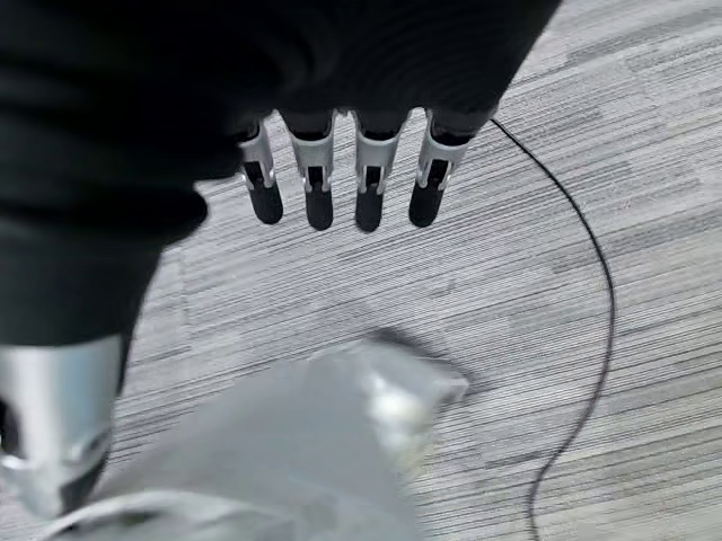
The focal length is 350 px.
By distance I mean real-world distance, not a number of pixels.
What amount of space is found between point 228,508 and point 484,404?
1.321 ft

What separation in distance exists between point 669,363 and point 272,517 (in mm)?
535

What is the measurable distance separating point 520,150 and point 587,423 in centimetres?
41.7

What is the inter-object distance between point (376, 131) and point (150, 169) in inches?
3.33

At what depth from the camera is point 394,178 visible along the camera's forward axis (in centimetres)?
61.4

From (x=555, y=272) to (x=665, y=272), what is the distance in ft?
0.453

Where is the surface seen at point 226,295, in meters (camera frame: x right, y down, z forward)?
(-0.207, 0.014, 0.627)

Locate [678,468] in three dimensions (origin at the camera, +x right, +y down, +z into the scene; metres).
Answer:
(0.415, 0.224, 0.436)

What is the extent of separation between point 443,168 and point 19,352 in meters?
0.132

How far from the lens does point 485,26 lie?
0.064 m

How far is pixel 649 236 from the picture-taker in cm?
50.9

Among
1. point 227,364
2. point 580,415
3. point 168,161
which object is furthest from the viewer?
point 227,364

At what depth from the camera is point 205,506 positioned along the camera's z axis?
0.668ft

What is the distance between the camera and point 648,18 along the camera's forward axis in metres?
0.577

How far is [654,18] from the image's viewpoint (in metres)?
0.574

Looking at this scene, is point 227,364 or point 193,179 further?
point 227,364

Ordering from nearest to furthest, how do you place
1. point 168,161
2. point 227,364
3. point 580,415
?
point 168,161 → point 580,415 → point 227,364

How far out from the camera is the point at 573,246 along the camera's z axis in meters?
0.528

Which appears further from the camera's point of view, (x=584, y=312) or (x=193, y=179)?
(x=584, y=312)

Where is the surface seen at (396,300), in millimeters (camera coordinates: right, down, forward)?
(84, 20, 565)

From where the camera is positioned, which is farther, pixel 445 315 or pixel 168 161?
pixel 445 315

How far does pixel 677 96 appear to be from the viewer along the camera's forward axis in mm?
541

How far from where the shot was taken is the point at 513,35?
6.6cm
